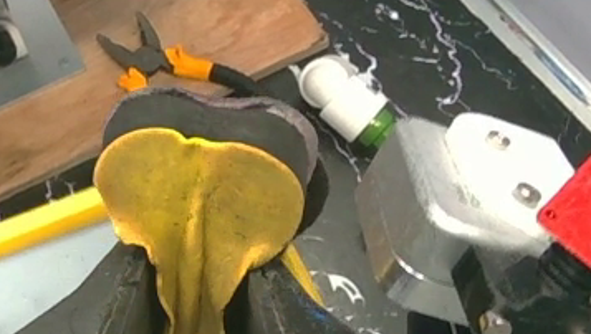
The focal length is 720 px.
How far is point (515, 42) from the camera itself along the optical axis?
567 millimetres

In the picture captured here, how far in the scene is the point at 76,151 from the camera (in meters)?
0.479

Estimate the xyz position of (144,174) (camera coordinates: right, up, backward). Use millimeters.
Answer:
(-25, -1, -117)

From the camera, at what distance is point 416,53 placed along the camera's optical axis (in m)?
0.550

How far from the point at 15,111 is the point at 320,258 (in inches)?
9.23

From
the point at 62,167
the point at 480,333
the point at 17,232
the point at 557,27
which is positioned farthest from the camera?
the point at 557,27

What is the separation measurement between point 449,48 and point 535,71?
65mm

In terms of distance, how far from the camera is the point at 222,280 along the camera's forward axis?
0.123m

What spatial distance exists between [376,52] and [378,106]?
0.082 m

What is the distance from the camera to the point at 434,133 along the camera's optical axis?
167mm

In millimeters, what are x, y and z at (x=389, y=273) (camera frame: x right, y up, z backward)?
(19, -22, -152)

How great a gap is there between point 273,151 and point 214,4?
44.0 cm

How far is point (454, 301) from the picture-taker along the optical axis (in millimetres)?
146

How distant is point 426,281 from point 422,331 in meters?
0.055

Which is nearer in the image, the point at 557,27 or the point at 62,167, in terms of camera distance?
the point at 62,167

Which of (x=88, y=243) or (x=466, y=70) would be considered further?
(x=466, y=70)

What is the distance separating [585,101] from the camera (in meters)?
0.559

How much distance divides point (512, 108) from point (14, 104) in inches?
14.09

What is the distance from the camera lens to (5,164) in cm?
46.9

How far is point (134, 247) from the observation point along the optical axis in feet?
0.430

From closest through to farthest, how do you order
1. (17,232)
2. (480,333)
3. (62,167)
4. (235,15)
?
(480,333), (17,232), (62,167), (235,15)

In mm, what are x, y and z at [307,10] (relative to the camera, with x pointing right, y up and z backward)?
(7, 117, -541)
